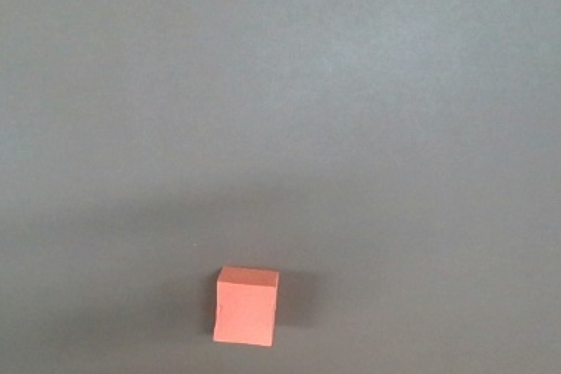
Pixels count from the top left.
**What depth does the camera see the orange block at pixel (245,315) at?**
Roughly 0.571m from the viewpoint.

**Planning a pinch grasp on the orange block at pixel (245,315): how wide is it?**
I'd say 0.059m.

